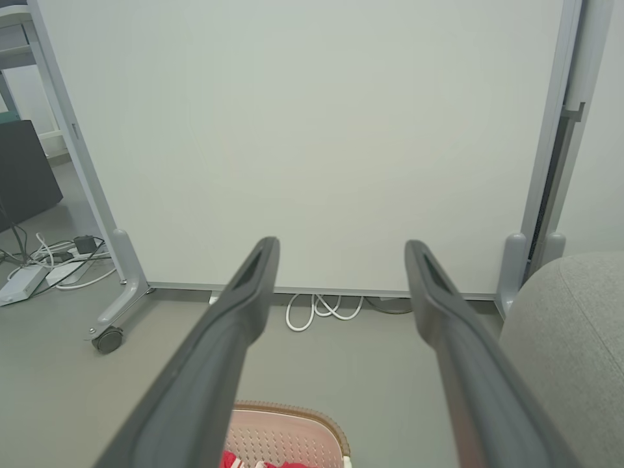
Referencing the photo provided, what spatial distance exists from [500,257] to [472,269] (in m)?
0.07

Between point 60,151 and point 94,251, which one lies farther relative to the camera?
point 60,151

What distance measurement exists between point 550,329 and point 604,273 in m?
0.10

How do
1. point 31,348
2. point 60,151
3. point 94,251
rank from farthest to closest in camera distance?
point 60,151 > point 94,251 > point 31,348

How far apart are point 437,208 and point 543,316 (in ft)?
1.09

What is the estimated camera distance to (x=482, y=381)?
58mm

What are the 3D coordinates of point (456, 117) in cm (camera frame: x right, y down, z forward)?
(26.4, -21.3, 55.6)

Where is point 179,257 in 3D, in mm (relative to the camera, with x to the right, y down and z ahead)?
(-342, 61, 863)

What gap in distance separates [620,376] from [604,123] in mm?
490

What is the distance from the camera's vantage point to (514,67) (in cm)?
49.7

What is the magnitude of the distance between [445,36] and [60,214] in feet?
6.67

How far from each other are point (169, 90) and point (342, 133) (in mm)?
357

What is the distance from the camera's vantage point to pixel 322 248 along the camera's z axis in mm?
752

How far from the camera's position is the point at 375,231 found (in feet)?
2.30

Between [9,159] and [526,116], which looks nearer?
[526,116]

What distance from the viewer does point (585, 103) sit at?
1.626ft

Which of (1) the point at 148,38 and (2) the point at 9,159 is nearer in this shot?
(1) the point at 148,38

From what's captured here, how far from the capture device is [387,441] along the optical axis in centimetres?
53.7

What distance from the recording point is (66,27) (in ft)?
2.12

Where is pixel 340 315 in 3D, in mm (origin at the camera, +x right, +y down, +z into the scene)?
(75, 212, 827)

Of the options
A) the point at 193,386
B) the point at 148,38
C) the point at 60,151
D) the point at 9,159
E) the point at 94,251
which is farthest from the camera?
the point at 60,151

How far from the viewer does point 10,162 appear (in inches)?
65.10

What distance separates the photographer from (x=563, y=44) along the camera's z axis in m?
0.47
